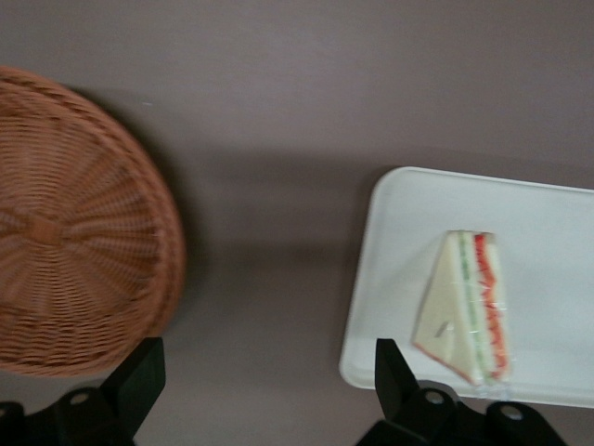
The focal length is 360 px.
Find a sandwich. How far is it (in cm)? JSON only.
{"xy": [470, 312], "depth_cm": 33.4}
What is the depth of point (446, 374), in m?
0.436
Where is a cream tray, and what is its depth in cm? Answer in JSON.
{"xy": [399, 279], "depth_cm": 39.5}
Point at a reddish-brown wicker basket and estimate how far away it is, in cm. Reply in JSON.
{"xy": [74, 224], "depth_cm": 35.7}
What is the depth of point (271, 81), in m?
0.333
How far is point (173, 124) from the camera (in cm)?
34.3
